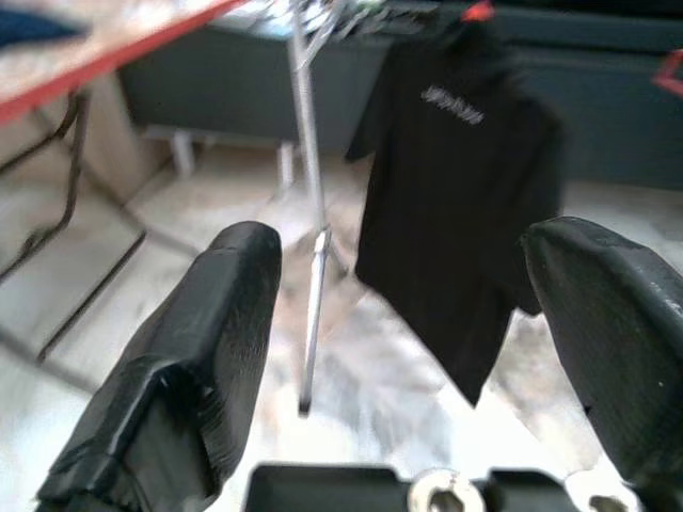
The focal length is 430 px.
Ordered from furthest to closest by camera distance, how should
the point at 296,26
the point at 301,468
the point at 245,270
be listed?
the point at 296,26
the point at 245,270
the point at 301,468

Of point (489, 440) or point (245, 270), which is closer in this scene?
point (245, 270)

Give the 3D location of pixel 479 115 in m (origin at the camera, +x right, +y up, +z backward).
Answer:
(0.174, 0.175, -0.554)

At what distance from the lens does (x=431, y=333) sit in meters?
0.856

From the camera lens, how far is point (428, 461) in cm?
88.0

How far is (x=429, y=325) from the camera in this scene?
0.854 m

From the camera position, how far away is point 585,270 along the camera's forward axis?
78 mm

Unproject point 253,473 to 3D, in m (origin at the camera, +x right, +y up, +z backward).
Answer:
(-0.011, -0.027, -0.053)

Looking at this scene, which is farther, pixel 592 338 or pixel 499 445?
pixel 499 445

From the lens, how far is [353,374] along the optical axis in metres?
1.027

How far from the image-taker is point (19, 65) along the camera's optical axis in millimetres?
453

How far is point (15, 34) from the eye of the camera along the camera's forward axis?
48.6 centimetres

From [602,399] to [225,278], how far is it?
68 millimetres

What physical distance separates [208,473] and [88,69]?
1.842ft

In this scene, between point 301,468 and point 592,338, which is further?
point 592,338

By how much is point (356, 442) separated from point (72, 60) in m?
0.819

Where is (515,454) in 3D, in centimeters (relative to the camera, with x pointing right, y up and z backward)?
(35.8, -42.6, -89.9)

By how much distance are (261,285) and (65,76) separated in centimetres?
51.3

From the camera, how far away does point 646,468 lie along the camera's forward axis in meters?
0.066

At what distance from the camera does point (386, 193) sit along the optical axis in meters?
0.821

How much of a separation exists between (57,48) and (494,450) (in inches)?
39.84

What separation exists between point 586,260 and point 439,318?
760mm

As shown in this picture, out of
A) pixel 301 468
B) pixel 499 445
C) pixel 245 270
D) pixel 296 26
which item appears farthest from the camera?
pixel 499 445
